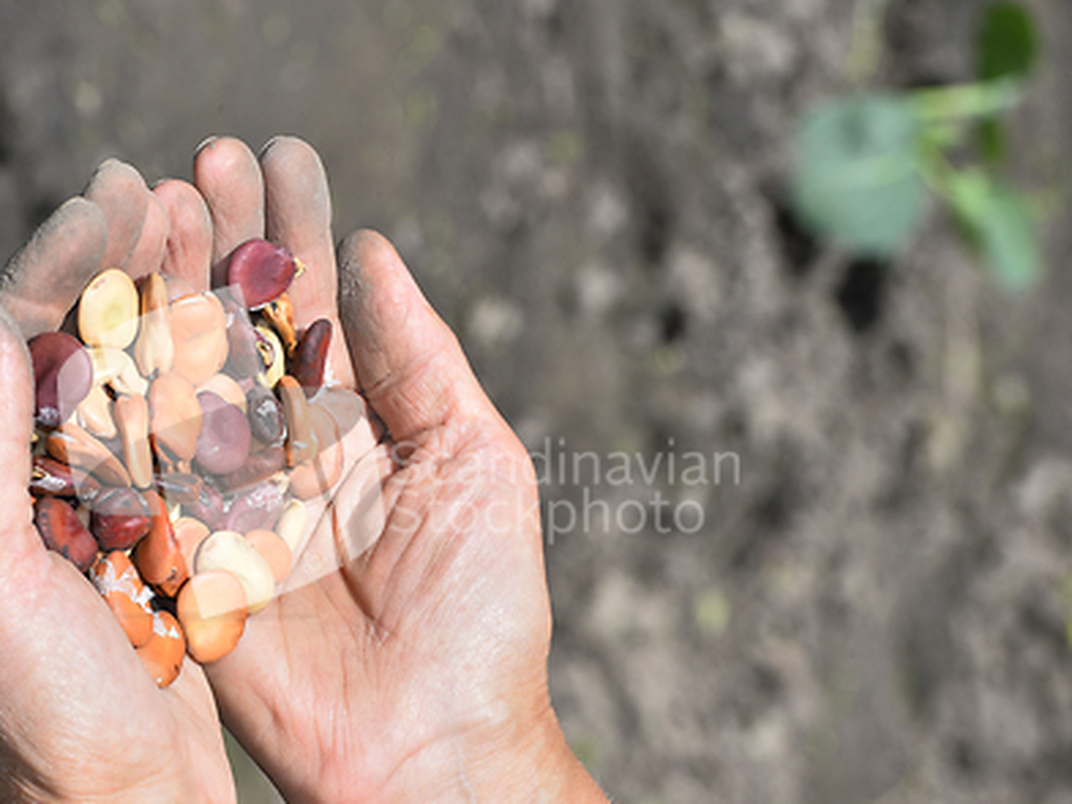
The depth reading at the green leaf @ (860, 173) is 49.1 centimeters.
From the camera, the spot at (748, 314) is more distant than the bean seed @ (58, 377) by 18.7 centimeters.
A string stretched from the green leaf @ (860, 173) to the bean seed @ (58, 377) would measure 32.7 centimeters.
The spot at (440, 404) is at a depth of 36.3 centimeters.
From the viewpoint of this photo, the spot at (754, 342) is 49.5 centimeters away.
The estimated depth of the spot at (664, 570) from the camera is 49.1 centimeters.
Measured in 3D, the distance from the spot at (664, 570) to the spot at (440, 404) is 16.6 centimeters.
